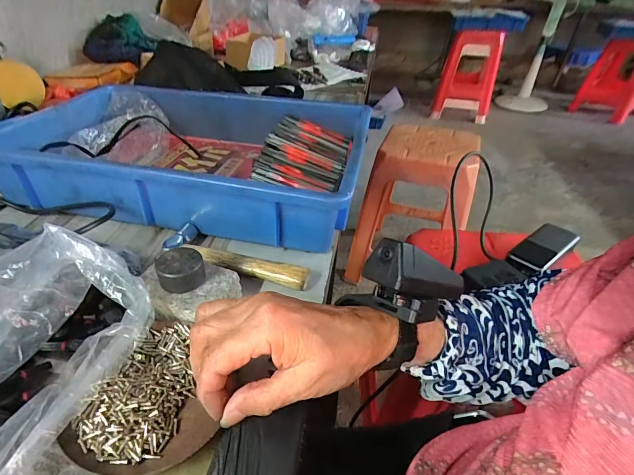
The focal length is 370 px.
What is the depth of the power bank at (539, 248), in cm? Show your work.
Endpoints: (507, 258), (579, 237)
True span ~ 11.4 cm
Span in pixels = sqrt((579 - 507)**2 + (258 - 237)**2) = 75 px
Distance from the camera = focal length * true span / span in pixels = 370 * 11.4 / 75 = 56.2 cm
